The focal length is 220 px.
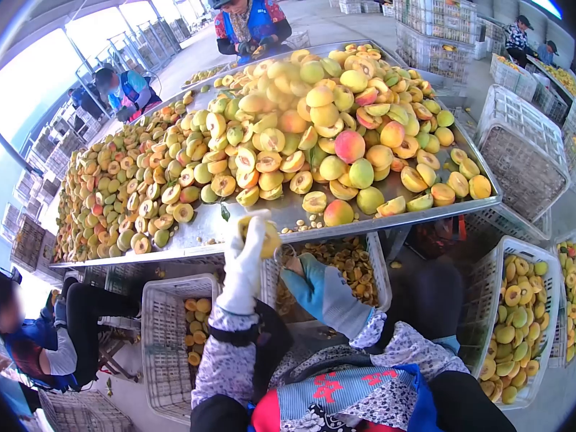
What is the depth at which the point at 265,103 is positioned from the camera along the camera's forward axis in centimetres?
51.0

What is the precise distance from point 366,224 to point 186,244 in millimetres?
457

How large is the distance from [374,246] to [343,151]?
0.28 meters

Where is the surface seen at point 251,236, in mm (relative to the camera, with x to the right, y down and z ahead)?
(-55, 31, 330)

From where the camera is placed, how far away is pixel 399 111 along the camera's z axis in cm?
41.5

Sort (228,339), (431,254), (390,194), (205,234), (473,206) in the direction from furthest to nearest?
(431,254) > (205,234) > (390,194) > (473,206) > (228,339)

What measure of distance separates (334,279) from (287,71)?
0.47 metres

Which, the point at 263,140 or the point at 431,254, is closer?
the point at 263,140

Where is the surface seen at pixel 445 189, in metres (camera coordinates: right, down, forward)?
(0.346, -0.062, 0.394)

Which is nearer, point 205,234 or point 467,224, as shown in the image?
point 205,234

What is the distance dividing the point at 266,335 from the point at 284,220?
26.0 centimetres

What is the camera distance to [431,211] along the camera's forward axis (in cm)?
37.4

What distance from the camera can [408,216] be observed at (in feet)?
1.23

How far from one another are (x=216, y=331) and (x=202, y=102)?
125.4 cm

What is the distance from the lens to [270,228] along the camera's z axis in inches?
13.93

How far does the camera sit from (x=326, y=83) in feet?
1.49

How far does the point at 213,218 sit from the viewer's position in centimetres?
57.4

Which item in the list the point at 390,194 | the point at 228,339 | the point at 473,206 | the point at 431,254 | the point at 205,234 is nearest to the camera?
the point at 228,339

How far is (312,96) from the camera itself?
0.43 meters

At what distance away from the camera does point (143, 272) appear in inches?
42.25

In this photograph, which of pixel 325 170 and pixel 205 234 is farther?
pixel 205 234

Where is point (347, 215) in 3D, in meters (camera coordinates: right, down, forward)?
(0.123, -0.001, 0.449)

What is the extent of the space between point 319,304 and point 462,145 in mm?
569
